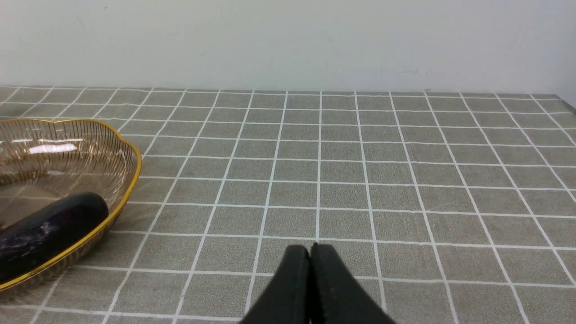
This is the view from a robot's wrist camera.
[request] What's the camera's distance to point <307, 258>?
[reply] About 104 millimetres
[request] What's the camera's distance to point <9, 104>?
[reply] About 499 millimetres
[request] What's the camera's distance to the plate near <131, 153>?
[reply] About 386 millimetres
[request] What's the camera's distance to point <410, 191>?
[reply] About 344 millimetres
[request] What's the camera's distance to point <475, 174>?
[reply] About 360 millimetres
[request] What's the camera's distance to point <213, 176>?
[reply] About 371 millimetres
